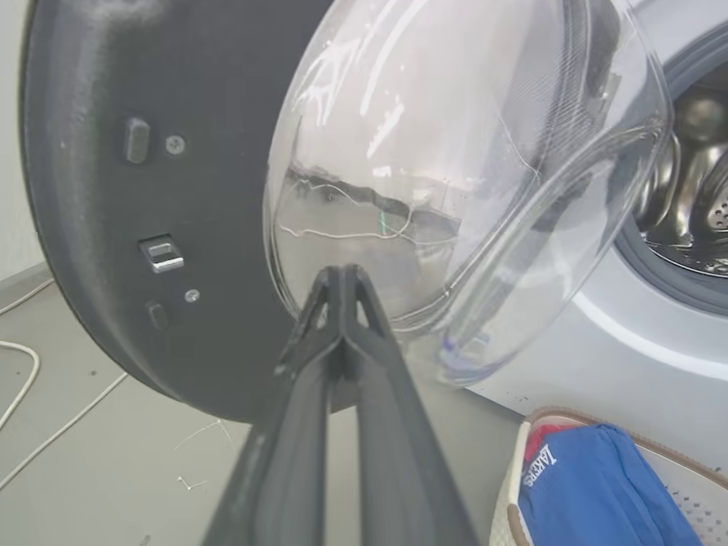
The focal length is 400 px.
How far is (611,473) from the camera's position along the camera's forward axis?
1.619 ft

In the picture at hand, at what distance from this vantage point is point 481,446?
2.173 ft

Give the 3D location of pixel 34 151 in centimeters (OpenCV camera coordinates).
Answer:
(-11.2, -4.1, 12.7)

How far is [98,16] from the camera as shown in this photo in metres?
0.113

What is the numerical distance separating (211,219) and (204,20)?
77 millimetres

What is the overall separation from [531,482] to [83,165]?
55.9 centimetres

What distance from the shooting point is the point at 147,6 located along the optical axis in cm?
11.9

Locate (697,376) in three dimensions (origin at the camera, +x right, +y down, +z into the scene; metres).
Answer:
(0.429, 0.134, 0.524)

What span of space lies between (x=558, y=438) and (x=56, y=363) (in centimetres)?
83.6

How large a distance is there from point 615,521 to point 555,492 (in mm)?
67

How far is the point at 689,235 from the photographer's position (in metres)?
0.790

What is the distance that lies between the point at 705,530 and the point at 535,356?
0.291m

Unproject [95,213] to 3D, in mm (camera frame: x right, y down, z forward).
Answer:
(-99, -22, 141)

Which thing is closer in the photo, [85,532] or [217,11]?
[217,11]

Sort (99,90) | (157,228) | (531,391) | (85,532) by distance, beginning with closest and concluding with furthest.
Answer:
1. (99,90)
2. (157,228)
3. (85,532)
4. (531,391)

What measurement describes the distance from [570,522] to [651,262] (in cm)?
32.5

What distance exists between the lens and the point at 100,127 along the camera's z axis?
12.8 centimetres

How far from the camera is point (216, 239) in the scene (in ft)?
0.586

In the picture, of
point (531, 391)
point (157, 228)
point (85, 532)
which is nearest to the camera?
point (157, 228)

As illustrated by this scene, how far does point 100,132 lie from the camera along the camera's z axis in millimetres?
129

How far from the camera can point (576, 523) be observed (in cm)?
47.1

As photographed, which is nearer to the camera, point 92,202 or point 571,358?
point 92,202

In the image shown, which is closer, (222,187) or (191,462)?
(222,187)
